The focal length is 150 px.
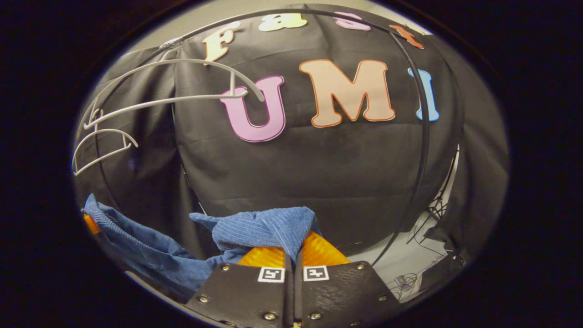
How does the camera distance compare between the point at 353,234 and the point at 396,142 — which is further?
the point at 353,234

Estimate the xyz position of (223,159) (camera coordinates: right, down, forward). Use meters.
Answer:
(-0.316, -0.040, 0.614)

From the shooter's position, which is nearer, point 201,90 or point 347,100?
point 347,100

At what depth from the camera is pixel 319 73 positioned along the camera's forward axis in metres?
0.417

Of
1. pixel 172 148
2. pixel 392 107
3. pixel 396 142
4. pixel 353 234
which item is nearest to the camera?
pixel 392 107

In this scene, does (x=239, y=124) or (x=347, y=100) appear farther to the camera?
(x=239, y=124)

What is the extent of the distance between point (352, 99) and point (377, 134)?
180mm

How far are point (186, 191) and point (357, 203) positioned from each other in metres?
0.906

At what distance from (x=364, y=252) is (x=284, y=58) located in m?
1.445

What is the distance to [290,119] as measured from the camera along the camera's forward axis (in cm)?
52.7

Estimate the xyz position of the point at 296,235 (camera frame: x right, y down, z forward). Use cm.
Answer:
(0.3, 6.1, 10.5)

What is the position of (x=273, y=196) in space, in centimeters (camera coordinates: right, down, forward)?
(-8.7, 15.2, 65.3)

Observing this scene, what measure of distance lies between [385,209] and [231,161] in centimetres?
79.0

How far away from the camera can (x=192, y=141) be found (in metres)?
0.600

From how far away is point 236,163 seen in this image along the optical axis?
0.613m

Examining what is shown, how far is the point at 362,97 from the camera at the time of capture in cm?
43.5

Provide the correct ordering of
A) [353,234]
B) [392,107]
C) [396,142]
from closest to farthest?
[392,107] → [396,142] → [353,234]

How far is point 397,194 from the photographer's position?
1.832ft

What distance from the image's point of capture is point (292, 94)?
483 millimetres

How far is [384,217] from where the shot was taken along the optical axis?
62.5 cm

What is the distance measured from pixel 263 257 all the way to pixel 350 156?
0.533 meters

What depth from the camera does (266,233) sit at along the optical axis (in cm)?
10.3

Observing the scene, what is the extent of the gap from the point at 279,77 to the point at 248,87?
0.443ft
